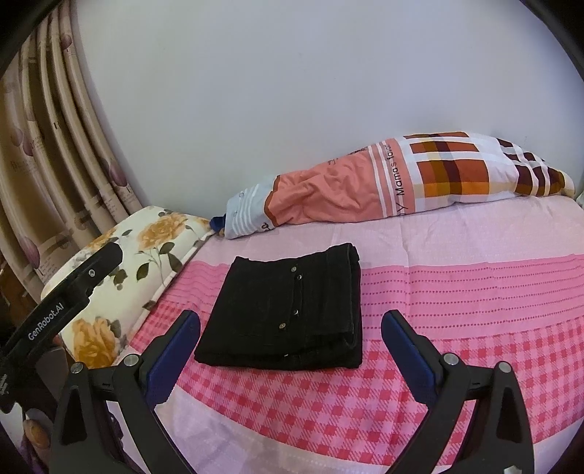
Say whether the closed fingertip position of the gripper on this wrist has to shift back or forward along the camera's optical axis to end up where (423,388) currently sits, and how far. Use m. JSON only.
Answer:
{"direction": "back", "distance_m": 0.070}

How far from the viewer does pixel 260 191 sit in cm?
59.4

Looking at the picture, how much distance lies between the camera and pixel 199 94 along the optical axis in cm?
52.9

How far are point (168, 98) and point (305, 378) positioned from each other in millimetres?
853

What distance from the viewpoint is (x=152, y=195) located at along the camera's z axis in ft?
2.856

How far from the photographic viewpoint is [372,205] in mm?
443

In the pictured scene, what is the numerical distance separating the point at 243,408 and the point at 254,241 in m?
0.403

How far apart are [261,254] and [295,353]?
0.957ft

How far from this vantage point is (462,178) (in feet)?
1.115

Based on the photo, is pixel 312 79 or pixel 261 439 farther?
pixel 312 79

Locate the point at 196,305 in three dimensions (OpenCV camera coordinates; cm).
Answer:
(-19.7, 12.2, 43.1)

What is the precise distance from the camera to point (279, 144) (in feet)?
1.918

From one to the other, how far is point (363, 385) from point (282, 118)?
605 millimetres

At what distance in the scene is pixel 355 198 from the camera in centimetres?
46.0

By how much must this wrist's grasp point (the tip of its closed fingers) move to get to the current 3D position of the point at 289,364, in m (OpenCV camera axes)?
(-0.003, 0.111, 0.127)

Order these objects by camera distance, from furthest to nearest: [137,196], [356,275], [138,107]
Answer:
1. [137,196]
2. [138,107]
3. [356,275]

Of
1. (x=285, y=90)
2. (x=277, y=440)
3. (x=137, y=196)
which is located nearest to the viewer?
(x=277, y=440)

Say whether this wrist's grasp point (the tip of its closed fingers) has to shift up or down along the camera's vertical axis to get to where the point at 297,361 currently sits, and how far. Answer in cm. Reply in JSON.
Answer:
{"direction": "down", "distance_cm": 10.5}

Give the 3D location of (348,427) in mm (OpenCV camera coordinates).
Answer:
(64, 198, 180)

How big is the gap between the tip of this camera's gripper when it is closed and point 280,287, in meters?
0.225

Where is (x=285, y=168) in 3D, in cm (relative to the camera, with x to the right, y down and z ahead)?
(-1.3, -22.8, 62.8)

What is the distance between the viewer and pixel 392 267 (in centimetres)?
34.2

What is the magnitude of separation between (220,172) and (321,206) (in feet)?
1.304

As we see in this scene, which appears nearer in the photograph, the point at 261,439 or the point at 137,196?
the point at 261,439

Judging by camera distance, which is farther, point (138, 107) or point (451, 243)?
point (138, 107)

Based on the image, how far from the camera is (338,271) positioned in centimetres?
30.3

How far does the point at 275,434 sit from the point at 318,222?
17.31 inches
